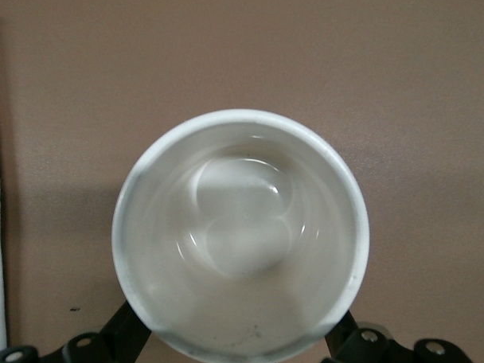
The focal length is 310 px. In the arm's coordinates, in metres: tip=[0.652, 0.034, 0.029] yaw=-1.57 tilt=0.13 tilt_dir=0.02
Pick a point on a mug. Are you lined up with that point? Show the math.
Mug: pixel (239, 239)
Spot straight below the gripper: (236, 295)
Offset right in the picture ≈ 0.001 m
Offset up in the picture ≈ 0.026 m
Picture right, in the arm's axes = (cos(yaw), sin(yaw)) = (cos(-1.57), sin(-1.57)) = (0.001, -1.000)
Picture up, in the arm's axes = (-sin(yaw), cos(yaw)) = (1.000, 0.001)
Move = offset right × picture right + offset up × picture up = 0.001 × (0.001, -1.000) + 0.026 × (1.000, 0.001) = (0.026, -0.001) m
New position = tip + move = (0.652, 0.034) + (0.026, -0.001) = (0.678, 0.033) m
Distance to move = √(0.026² + (-0.001)²) = 0.026 m
Lined up (within 0.02 m)? 0.026 ≥ 0.02, so no
